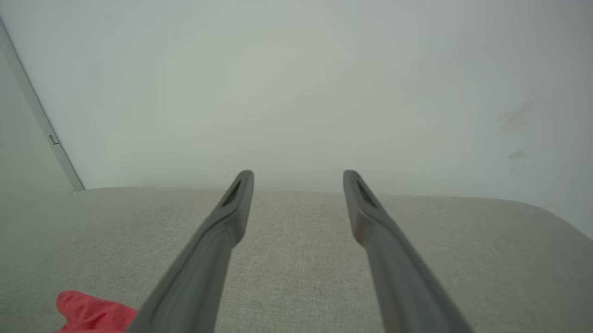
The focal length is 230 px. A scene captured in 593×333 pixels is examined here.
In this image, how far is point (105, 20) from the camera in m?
0.581

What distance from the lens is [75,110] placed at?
2.394 feet

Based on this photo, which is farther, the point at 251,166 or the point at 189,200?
the point at 251,166

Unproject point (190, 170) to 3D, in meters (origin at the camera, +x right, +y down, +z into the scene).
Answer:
(-0.336, 0.019, 0.730)

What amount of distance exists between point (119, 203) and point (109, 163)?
0.429m

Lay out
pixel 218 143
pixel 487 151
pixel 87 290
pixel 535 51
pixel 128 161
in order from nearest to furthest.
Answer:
pixel 87 290, pixel 535 51, pixel 487 151, pixel 218 143, pixel 128 161

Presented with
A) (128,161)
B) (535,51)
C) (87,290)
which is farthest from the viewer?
(128,161)

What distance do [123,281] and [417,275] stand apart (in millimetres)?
362

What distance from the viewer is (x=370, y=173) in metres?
0.610

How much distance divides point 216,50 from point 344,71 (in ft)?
1.042

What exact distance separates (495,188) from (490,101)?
22.6cm

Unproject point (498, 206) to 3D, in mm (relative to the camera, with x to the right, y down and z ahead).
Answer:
(354, 74, 384)

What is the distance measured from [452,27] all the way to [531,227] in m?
0.397

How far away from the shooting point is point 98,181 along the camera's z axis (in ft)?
2.808

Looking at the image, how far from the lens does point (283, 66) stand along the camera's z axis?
1.778 ft

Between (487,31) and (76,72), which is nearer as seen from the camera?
(487,31)

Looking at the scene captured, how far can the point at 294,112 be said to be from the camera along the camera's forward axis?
0.582 metres

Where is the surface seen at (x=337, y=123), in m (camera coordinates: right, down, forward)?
(0.106, -0.105, 0.571)

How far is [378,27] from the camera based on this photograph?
1.553ft

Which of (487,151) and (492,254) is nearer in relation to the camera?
(492,254)

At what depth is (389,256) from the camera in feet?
0.222

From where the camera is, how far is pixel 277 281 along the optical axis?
0.269m

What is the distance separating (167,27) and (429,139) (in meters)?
0.706
